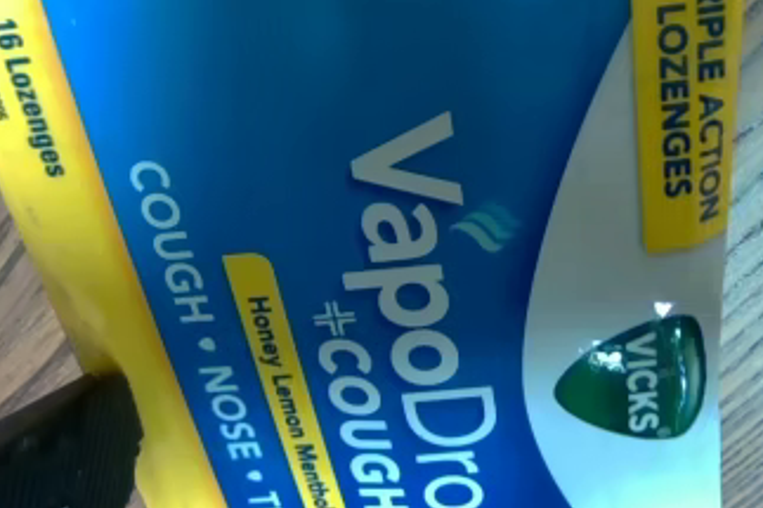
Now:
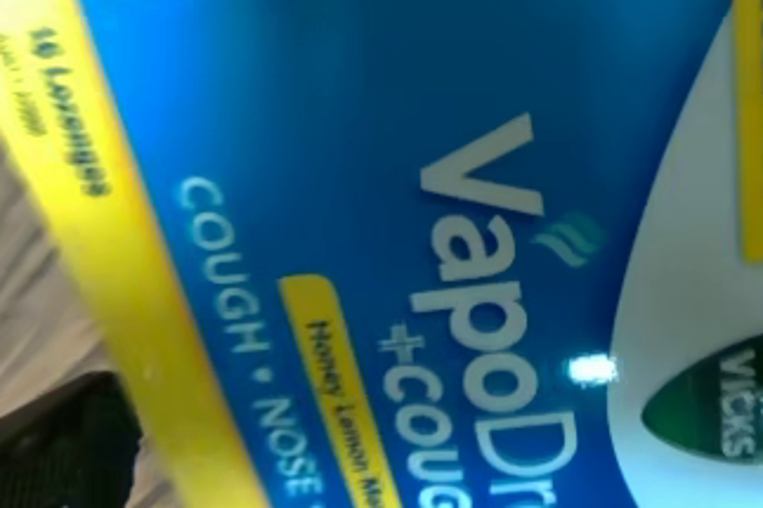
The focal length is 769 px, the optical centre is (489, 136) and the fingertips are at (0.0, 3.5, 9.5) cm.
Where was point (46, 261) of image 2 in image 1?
[4, 269]
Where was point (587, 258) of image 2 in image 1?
[502, 244]
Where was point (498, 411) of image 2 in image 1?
[423, 384]
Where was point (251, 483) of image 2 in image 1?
[197, 447]
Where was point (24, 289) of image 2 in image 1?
out of view
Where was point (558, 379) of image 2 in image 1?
[477, 355]
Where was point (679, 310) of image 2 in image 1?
[587, 294]
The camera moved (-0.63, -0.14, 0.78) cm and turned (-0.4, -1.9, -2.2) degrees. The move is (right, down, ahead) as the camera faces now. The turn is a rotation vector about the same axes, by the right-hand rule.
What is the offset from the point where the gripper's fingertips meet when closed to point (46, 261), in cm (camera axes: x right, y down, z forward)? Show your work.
Match in image 1: (4, 269)
Lens distortion: small
With the camera's turn undone = (4, 269) rotated by (0.4, 1.9, 2.2) degrees = (35, 243)
Disparity in y = 243 − 261 = -18 px
Pixels from centre = 243 − 136 = 107 px
Depth = (focal length × move down − pixels from centre × move ahead) / disparity = (769 × (-0.14) − 107 × 0.78) / (-18) = (-107.66 − 83.46) / (-18) = -191.12 / (-18) = 10.6 cm
Right of the camera = (x − centre x) × depth / focal length = (46 − 489) × 10.6 / 769 = -6.1 cm
Down from the camera = (y − centre y) × depth / focal length = (261 − 136) × 10.6 / 769 = 1.7 cm
From the fingertips = (right, down, depth) − fingertips = (-6.1, 1.7, 10.6) − (0.0, 3.5, 9.5) = (-6.1, -1.8, 1.1) cm
Would closing now pinch that exact spot? no
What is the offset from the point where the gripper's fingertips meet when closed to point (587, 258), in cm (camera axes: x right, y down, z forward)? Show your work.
Match in image 1: (502, 244)
Lens distortion: small
With the camera's turn undone = (502, 244) rotated by (0.4, 1.9, 2.2) degrees = (523, 240)
Disparity in x = 523 − 587 = -64 px
Pixels from centre = 523 − 489 = 34 px
Depth = (focal length × move right − pixels from centre × move ahead) / disparity = (769 × (-0.63) − 34 × 0.78) / (-64) = (-484.47 − 26.52) / (-64) = -510.99 / (-64) = 8.0 cm
Right of the camera = (x − centre x) × depth / focal length = (587 − 489) × 8.0 / 769 = 1.0 cm
Down from the camera = (y − centre y) × depth / focal length = (258 − 136) × 8.0 / 769 = 1.3 cm
From the fingertips = (right, down, depth) − fingertips = (1.0, 1.3, 8.0) − (0.0, 3.5, 9.5) = (1.0, -2.2, -1.5) cm
Would closing now pinch that exact spot? no
